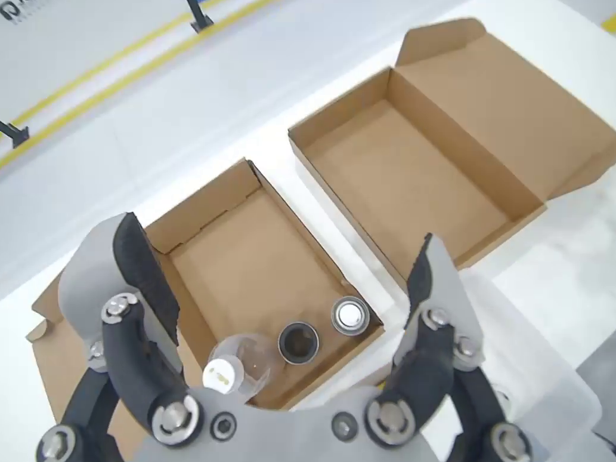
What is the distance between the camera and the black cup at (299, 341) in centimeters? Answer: 36.1 cm.
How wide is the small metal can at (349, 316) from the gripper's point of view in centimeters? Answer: 4.4 cm.
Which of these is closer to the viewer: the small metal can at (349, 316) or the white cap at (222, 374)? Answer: The white cap.
